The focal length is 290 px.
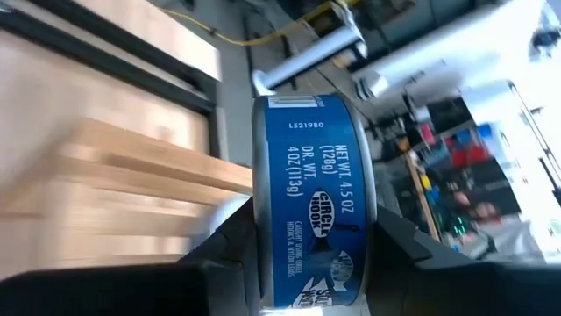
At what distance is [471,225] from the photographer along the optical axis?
318.7cm

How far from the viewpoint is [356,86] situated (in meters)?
5.038

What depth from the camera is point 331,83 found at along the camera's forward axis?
13.606 feet

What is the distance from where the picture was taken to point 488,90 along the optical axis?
4.489 meters

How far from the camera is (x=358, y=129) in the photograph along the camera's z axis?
87 mm

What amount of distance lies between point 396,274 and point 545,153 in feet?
16.514

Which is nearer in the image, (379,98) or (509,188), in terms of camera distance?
(509,188)

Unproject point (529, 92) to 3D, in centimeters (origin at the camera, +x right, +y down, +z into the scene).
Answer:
(357.6, -96.2, 412.8)

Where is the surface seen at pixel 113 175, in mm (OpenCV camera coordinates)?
(-108, 10, 177)

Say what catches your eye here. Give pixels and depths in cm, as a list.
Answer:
- labelled side wall (301, 219): 7.7 cm

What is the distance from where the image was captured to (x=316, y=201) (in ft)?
0.256

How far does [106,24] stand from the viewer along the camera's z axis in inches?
15.65

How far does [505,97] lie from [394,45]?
1860mm

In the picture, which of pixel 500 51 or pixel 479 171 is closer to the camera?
pixel 479 171

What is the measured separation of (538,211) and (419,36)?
288.9cm

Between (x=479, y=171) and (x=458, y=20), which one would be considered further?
(x=458, y=20)

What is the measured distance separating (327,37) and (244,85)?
763 mm

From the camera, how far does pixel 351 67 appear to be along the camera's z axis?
4.979 metres
